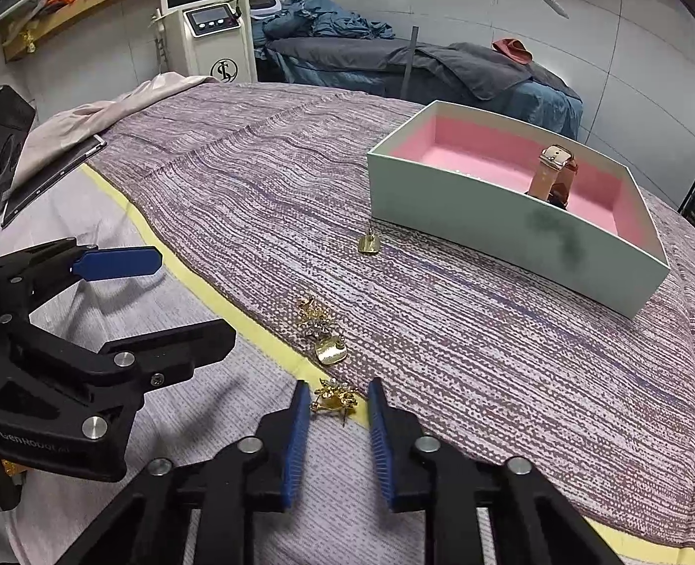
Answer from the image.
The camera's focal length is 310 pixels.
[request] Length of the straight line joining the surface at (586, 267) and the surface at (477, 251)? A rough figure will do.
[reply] 3 in
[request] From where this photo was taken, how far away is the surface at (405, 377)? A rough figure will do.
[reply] 5 in
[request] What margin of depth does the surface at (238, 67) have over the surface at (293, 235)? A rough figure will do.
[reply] 35 in
